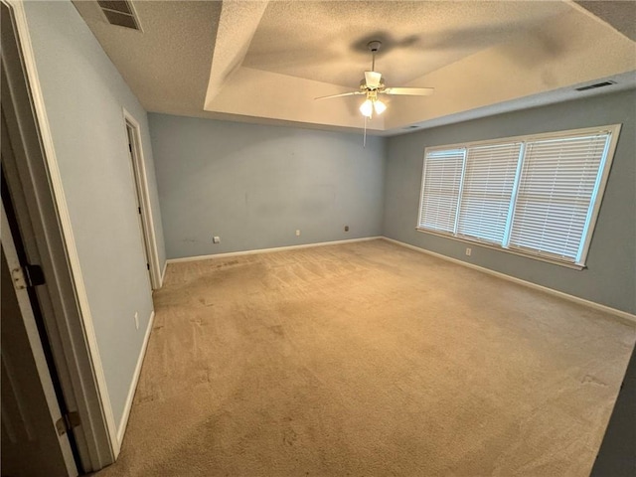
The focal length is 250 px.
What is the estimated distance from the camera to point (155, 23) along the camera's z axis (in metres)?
1.52

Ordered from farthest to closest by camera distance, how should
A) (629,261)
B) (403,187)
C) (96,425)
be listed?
(403,187) > (629,261) > (96,425)

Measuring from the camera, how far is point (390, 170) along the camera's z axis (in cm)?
579

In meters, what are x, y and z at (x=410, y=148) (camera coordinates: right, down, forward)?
(1.91, -1.85, 5.22)

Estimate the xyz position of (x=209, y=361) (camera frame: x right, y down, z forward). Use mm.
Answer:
(-881, 994, 2053)

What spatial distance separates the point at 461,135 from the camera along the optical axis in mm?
4246

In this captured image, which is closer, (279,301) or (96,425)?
(96,425)

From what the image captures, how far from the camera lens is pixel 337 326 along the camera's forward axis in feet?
8.38

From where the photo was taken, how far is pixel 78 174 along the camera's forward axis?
1.24 metres

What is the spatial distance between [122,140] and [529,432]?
359cm

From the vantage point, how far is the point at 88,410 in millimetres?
1211

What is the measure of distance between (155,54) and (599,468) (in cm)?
299

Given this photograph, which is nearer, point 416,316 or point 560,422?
point 560,422

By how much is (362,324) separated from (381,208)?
4.00 meters

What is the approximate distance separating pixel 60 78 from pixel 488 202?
4762mm

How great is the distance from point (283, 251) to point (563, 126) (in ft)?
14.7

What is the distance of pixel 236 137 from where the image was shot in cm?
433

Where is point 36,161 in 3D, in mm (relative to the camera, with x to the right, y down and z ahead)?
(-1059, -290, 953)

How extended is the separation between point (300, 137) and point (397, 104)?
1.81 metres

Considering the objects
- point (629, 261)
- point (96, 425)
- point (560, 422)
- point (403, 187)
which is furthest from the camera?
point (403, 187)

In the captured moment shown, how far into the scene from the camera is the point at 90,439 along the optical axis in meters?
1.25

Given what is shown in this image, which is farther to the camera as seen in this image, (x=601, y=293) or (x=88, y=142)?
(x=601, y=293)

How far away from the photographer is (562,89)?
103 inches
